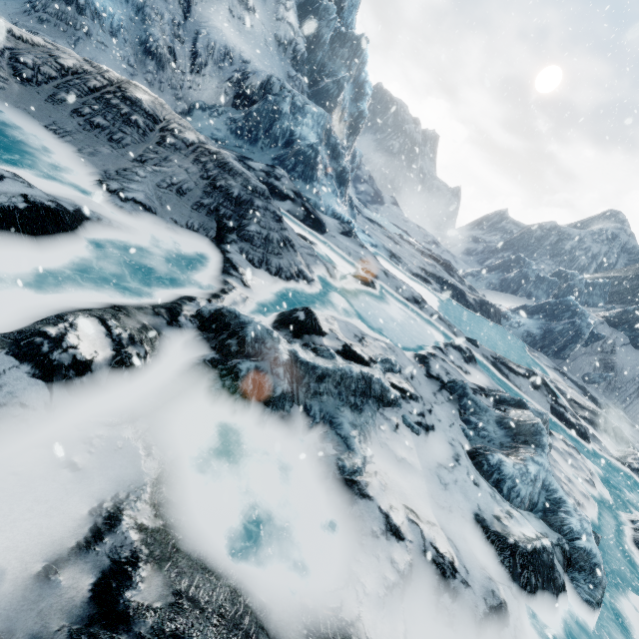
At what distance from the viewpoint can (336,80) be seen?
32.2 metres

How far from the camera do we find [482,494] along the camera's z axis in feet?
19.0

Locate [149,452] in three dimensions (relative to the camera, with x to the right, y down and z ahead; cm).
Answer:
(-171, 134, 321)

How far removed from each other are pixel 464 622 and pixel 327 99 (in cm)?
3866

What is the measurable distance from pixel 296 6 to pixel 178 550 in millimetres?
43007

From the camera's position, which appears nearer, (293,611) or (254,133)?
(293,611)

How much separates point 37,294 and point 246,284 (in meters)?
3.56

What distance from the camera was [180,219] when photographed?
7559 mm

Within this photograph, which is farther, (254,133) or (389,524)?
(254,133)

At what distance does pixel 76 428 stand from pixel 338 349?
4.52m

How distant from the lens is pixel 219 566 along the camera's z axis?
2.81m

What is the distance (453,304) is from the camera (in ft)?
82.9

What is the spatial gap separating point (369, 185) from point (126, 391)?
73.7 metres

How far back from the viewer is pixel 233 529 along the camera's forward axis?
3.33m

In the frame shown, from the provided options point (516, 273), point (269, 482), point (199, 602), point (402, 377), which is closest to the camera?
point (199, 602)

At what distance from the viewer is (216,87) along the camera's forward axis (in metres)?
20.1

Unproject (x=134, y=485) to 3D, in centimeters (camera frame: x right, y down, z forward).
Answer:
(-166, 149, 286)

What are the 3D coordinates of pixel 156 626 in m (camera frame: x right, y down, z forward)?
(-1.02, 1.91, 1.99)

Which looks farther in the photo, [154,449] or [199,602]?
[154,449]

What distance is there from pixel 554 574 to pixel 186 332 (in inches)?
272

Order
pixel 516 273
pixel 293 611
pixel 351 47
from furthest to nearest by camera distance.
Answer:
pixel 516 273
pixel 351 47
pixel 293 611

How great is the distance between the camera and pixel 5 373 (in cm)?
288

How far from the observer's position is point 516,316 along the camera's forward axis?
3316 cm
